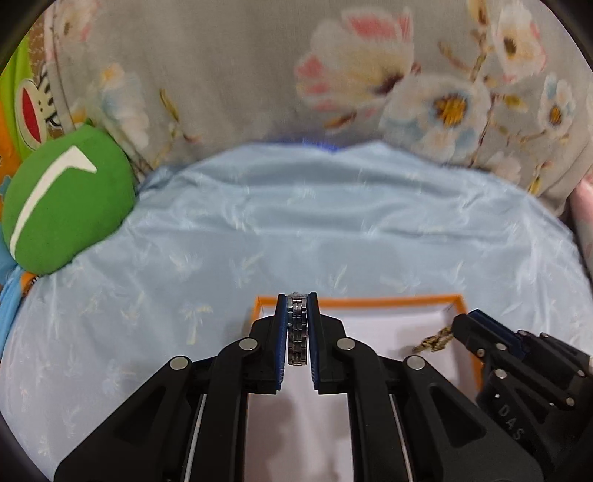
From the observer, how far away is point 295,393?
0.516ft

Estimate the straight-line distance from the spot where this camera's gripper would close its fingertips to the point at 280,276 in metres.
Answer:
0.122

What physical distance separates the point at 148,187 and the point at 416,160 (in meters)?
0.515

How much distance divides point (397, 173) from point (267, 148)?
0.669 ft

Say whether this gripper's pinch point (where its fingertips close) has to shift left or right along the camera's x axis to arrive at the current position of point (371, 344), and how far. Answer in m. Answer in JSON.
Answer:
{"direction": "right", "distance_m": 0.069}

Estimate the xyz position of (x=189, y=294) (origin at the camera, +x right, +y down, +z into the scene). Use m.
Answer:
(-0.120, 0.061, 0.231)

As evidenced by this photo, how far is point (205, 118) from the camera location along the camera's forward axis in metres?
0.324

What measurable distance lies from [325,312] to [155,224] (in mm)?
276

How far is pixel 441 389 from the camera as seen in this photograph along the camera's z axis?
1.83 inches

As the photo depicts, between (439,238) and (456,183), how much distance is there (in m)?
0.108

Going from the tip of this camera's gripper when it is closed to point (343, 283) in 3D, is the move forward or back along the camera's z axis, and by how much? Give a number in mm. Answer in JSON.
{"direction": "forward", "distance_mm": 113}

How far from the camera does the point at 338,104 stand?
305 millimetres

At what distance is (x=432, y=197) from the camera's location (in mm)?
296

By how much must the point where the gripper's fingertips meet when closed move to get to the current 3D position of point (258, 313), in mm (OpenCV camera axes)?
(-34, 30, 62)

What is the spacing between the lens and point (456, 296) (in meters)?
0.185

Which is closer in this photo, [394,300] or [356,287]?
[394,300]

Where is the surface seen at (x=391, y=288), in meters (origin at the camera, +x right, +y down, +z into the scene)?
(0.106, 0.053, 0.235)

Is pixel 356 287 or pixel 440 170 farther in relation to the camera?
pixel 440 170

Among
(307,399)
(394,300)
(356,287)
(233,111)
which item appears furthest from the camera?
(233,111)

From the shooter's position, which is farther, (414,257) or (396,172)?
(396,172)

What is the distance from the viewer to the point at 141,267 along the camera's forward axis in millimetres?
254

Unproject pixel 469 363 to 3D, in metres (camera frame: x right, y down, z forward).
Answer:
(0.164, 0.116, 0.145)

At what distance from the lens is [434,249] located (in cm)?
26.8

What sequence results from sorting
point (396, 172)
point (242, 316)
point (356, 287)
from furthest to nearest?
point (396, 172)
point (356, 287)
point (242, 316)

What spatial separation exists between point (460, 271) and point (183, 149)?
0.494 m

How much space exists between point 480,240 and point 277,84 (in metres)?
0.390

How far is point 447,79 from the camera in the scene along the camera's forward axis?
0.747 ft
